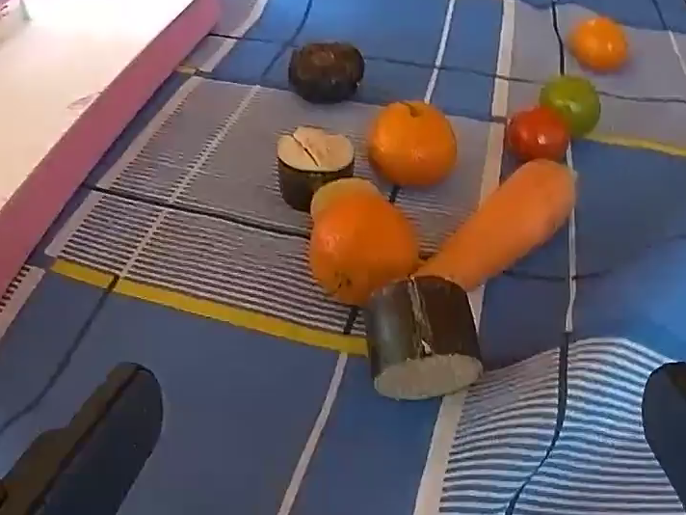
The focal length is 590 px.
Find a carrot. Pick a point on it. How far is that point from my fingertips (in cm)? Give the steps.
Where the fingertips would meet: pixel (405, 353), depth ≈ 12.9 cm
Carrot: pixel (529, 206), depth ≈ 22.7 cm
Forward = object depth − fingertip depth = 22.7 − 12.9 = 9.8 cm
Right of the fingertips ≈ 4.9 cm
Down from the fingertips ≈ -3.0 cm
Distance = √(forward² + right² + down²) = √(9.8² + 4.9² + (-3.0)²) = 11.4 cm
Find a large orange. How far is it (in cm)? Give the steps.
Pixel: (411, 141)
Edges: (367, 144), (456, 144)
Size in the image = 456 − 367 = 89 px
Physical size ≈ 3.8 cm
Distance from the camera = focal length × physical size / size in the image = 590 × 3.8 / 89 = 25.2 cm
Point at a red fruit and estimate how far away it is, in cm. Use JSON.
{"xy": [535, 132], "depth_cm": 27.3}
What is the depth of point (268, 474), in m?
0.16
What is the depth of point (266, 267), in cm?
22.2
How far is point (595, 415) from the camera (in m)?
0.16
